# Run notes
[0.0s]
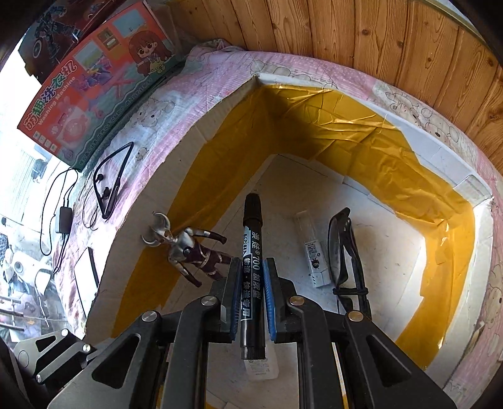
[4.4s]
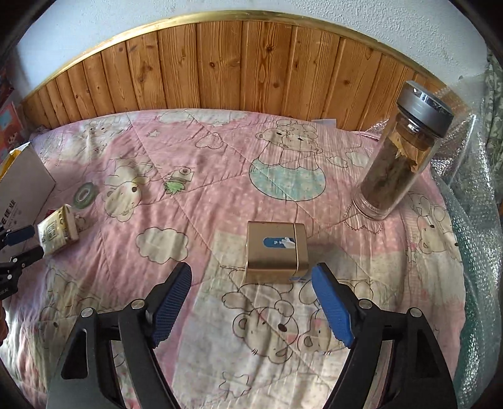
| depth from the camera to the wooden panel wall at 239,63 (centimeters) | 29.7 |
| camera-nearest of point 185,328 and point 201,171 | point 185,328 |
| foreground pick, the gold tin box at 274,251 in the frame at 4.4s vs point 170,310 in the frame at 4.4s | point 170,310 in the frame at 4.4s |
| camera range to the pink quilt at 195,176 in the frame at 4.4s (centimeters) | 25.9 |
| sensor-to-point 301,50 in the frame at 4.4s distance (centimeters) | 25.8 |
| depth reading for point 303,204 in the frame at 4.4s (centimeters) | 24.1 |
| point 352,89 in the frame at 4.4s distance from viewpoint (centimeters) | 29.9 |
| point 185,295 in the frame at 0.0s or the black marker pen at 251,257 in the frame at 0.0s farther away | point 185,295 in the frame at 0.0s |
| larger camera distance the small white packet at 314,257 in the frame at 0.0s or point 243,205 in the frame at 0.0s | point 243,205 in the frame at 0.0s |
